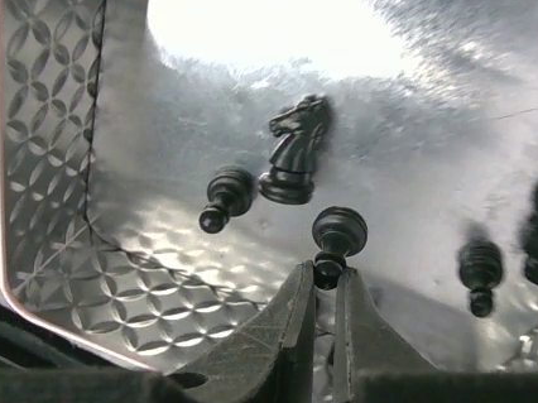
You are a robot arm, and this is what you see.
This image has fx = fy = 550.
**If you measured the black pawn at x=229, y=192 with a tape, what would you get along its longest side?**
2 centimeters

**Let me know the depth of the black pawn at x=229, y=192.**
18 centimeters

